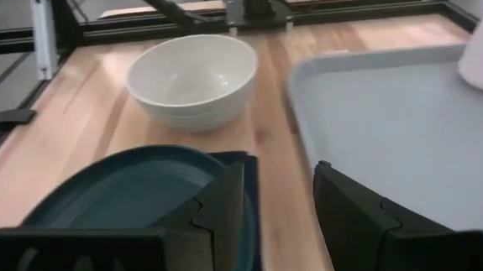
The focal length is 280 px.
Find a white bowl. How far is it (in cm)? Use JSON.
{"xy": [190, 83], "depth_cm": 37.0}
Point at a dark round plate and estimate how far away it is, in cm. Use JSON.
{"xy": [123, 192], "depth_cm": 25.9}
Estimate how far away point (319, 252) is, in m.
0.230
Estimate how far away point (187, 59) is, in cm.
36.7
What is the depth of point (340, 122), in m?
0.334
